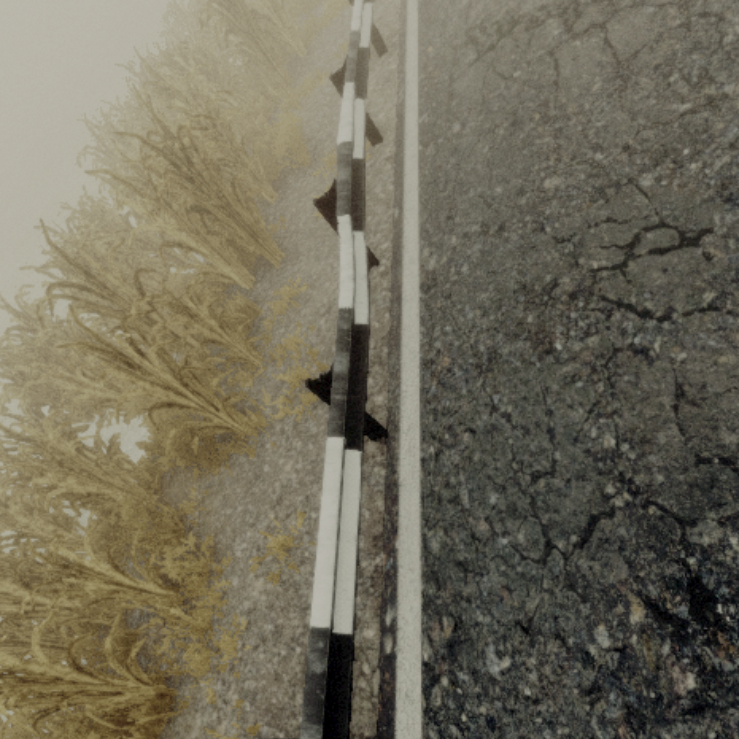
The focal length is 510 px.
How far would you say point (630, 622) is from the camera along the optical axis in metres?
2.35

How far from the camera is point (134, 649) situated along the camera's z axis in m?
3.44

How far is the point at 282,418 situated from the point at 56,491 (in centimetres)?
222

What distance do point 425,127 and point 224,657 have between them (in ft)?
17.4

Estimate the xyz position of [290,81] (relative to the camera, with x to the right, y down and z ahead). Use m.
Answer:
(-1.39, -4.79, 8.97)

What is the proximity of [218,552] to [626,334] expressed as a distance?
3490mm

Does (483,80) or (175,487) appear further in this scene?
(483,80)

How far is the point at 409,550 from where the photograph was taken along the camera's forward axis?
10.4ft

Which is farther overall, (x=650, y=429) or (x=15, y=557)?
(x=15, y=557)

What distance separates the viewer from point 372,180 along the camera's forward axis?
5930 millimetres

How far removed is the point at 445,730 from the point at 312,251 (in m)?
4.77

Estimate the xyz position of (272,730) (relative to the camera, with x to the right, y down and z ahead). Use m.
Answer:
(-0.64, 2.40, 3.12)

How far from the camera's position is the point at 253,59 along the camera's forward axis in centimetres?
856

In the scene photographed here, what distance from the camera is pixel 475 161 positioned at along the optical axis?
4791 mm

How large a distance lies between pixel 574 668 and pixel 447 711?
2.27ft

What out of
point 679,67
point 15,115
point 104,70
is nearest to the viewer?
point 679,67

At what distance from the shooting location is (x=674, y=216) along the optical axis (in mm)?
3366

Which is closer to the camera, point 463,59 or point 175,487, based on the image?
point 175,487

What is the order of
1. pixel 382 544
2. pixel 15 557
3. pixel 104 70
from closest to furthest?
pixel 382 544, pixel 15 557, pixel 104 70

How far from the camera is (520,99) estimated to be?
4873 mm

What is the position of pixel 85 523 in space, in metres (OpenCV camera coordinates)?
(-3.93, 2.13, 6.51)

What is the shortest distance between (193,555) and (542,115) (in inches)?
184
